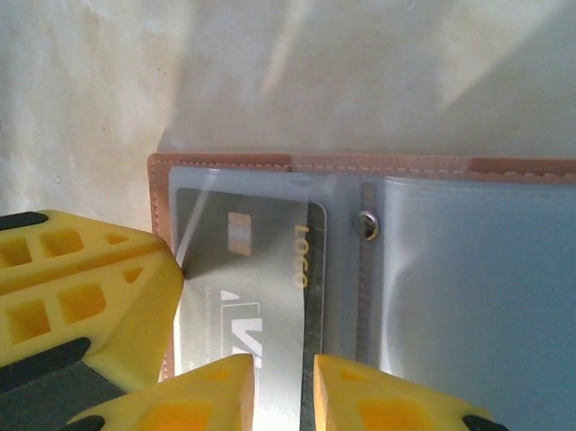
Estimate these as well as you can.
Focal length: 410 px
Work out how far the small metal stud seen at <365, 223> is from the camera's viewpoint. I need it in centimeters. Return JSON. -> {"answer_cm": 9.3}
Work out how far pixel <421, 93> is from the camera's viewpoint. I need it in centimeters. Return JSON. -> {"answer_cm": 8.4}
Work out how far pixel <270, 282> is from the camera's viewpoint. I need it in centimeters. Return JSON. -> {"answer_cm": 10.7}
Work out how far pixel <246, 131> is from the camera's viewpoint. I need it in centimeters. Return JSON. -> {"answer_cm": 11.2}
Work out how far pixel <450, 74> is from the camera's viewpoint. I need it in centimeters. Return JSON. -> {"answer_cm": 8.0}
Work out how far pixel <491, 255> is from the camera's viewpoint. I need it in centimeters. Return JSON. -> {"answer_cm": 7.5}
